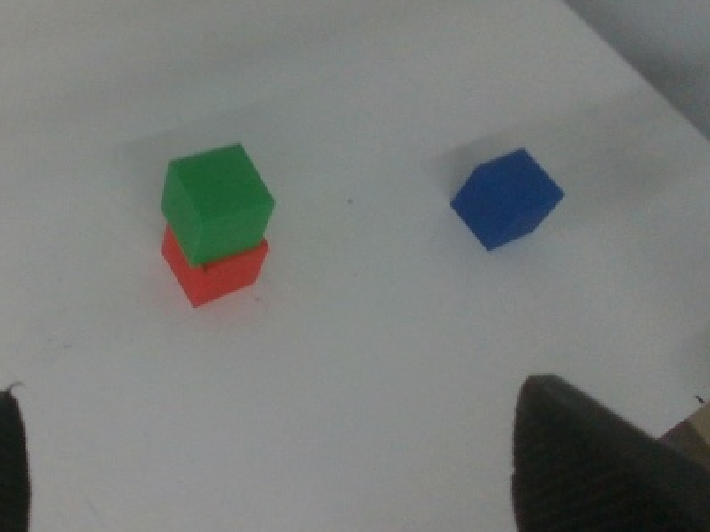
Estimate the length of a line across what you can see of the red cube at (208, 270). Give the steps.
True span ≈ 5.9 cm
Edges: (169, 265), (256, 277)
Apparent span = sqrt((256 - 169)^2 + (277 - 265)^2) = 88 px
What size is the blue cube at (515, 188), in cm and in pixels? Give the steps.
True span ≈ 6.6 cm
Edges: (471, 228), (540, 167)
Apparent span = sqrt((540 - 471)^2 + (228 - 167)^2) = 92 px
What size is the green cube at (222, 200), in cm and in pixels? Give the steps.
True span ≈ 6.8 cm
Edges: (167, 219), (266, 186)
Apparent span = sqrt((266 - 167)^2 + (219 - 186)^2) = 104 px
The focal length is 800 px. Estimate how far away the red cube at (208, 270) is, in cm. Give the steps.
Depth = focal length * true span / apparent span = 800 * 5.9 / 88 = 53.6 cm
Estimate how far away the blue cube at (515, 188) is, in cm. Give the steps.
Depth = focal length * true span / apparent span = 800 * 6.6 / 92 = 57.4 cm
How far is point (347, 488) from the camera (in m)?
0.485
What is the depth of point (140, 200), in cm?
57.7
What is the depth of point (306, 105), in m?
0.653
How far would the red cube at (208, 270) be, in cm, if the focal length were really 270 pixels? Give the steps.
Depth = focal length * true span / apparent span = 270 * 5.9 / 88 = 18.1 cm
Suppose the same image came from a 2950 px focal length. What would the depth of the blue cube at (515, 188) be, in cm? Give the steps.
Depth = focal length * true span / apparent span = 2950 * 6.6 / 92 = 211.6 cm
